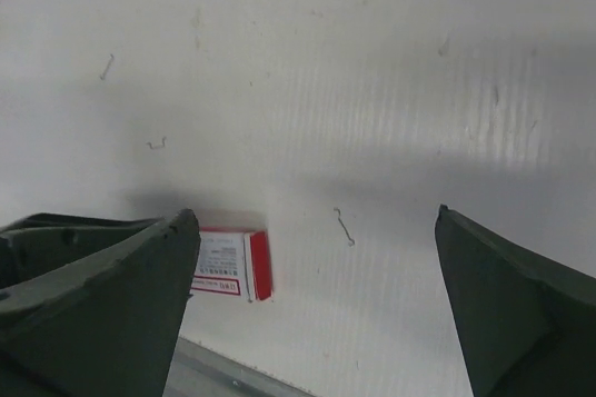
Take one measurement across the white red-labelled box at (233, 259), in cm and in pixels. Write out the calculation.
Actual size ≈ 3.7 cm
Endpoints: (231, 295), (236, 229)
Size in pixels = √((236 - 231)² + (295 - 229)²) = 66 px
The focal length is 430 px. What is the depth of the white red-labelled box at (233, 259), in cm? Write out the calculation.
Distance = focal length · actual size / size in pixels = 430 · 3.7 / 66 = 24.1 cm
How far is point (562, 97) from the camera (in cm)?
16.6
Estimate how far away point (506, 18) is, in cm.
17.3
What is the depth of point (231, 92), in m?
0.24
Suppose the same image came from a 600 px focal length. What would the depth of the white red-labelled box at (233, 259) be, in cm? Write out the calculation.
Distance = focal length · actual size / size in pixels = 600 · 3.7 / 66 = 33.6 cm
